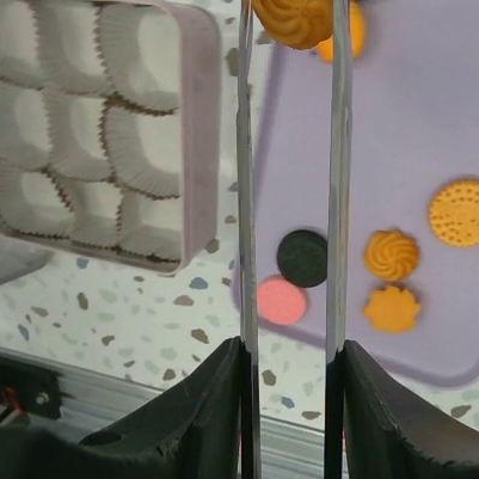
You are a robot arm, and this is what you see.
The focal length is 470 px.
### Is the black cookie seen at (x=302, y=251)'s pixel column index in the image lower than the orange swirl seen at (x=392, y=253)'s?
Yes.

### Using only one horizontal arrow key, which one, right or left, walks a crosshair from the black cookie seen at (x=302, y=251) onto the orange cookie seen at (x=467, y=209)?
Right.

### From the camera's view, which side of the orange cookie seen at (x=467, y=209) should I push, left or right, to slide it toward the orange swirl seen at (x=392, y=253)?
Right.

